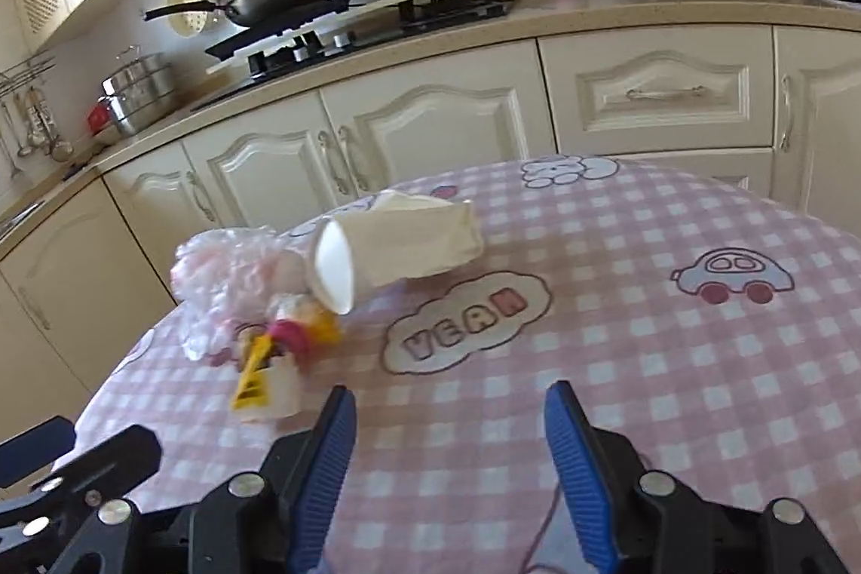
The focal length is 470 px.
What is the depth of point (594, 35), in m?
0.64
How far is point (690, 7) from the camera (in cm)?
56.2
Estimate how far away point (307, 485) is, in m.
0.08
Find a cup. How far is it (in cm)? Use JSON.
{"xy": [395, 257], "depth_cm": 23.3}
